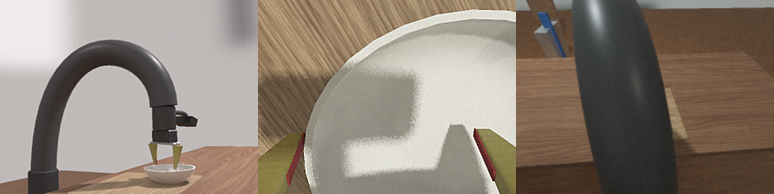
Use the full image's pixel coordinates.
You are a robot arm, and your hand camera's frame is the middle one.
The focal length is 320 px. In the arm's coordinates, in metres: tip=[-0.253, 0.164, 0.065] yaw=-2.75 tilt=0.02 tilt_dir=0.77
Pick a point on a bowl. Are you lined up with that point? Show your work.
Bowl: pixel (424, 117)
Going straight down, the gripper lands at: (389, 101)
Offset right in the picture ~ 0.017 m
Offset up in the picture ~ -0.009 m
Picture right, in the arm's axes = (cos(yaw), sin(yaw)) = (cos(-2.75), sin(-2.75)) = (-0.924, -0.382)
Picture up, in the arm's axes = (-sin(yaw), cos(yaw)) = (0.382, -0.924)
Move = offset right * picture right + offset up * picture up = 0.017 * (-0.924, -0.382) + (-0.009) * (0.382, -0.924) = (-0.019, 0.002) m
New position = tip + move = (-0.253, 0.164) + (-0.019, 0.002) = (-0.272, 0.166) m
Length of the move = sqrt((-0.019)**2 + 0.002**2) = 0.019 m
Lined up (within 0.02 m)? 0.019 < 0.02, so yes
